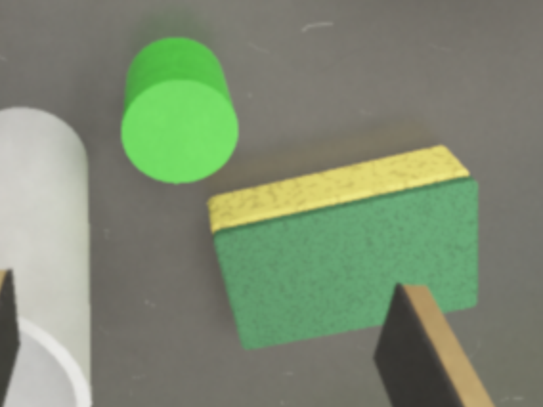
Out of the cylinder @ (x=176, y=111) and the sponge @ (x=347, y=245), which one is the farther away?
sponge
I need to know which of the point at (x=138, y=127) and the point at (x=421, y=174) is farther from the camera.
point at (x=421, y=174)
Seen from the camera, which is farther off, the point at (x=249, y=71) or the point at (x=174, y=79)?
point at (x=249, y=71)
Compute the depth of the point at (x=331, y=214) in camera coordinates. Use m.
0.221
Between the cylinder @ (x=176, y=111) and the sponge @ (x=347, y=245), how far is it, in m?
0.087
If I'm looking through this camera, how far away is the point at (x=503, y=79), in m?
0.234
Distance between the point at (x=174, y=79) and the point at (x=138, y=127) please
Use m.
0.019
